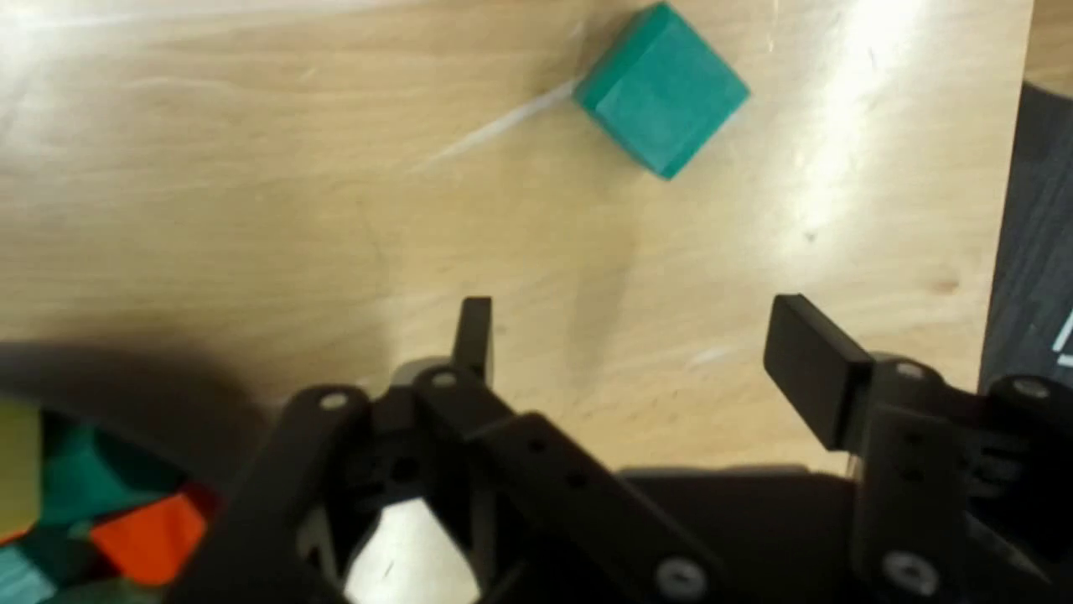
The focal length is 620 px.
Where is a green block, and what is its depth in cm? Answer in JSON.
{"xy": [660, 93], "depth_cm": 15.9}
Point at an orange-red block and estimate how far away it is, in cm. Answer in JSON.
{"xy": [147, 539], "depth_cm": 18.4}
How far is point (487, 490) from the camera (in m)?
0.10
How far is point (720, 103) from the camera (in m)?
0.16
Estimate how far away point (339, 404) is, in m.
0.11
